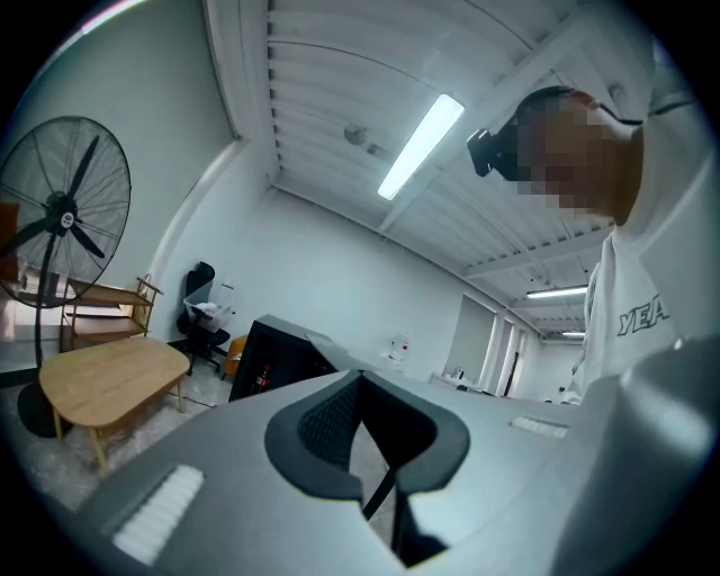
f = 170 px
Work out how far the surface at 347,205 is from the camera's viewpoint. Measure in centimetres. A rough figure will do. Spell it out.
Two hundred fifty-two centimetres
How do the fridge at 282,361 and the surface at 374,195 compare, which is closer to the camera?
The fridge at 282,361
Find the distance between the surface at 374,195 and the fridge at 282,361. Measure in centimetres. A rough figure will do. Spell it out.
Two hundred twenty-six centimetres
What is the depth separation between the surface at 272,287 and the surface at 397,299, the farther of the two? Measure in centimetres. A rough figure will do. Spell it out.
Forty-eight centimetres
